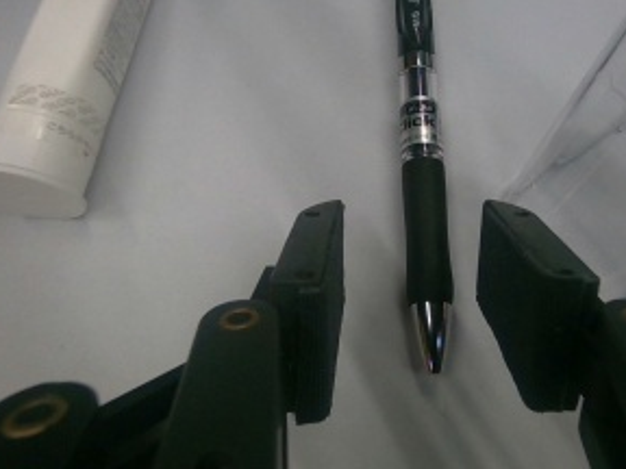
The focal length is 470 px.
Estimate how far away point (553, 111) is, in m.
0.147
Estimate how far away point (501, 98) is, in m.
0.149
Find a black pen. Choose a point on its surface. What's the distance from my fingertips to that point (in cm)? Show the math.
Where the fingertips would meet: pixel (400, 235), depth ~ 11.2 cm
Black pen: pixel (422, 148), depth ~ 12.9 cm
Forward = object depth - fingertip depth = 12.9 - 11.2 = 1.7 cm
Right of the fingertips ~ 0.7 cm
Down from the fingertips ~ -2.3 cm
Total distance = sqrt(forward**2 + right**2 + down**2) = sqrt(1.7**2 + 0.7**2 + (-2.3)**2) = 2.9 cm
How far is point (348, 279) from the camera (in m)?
0.124
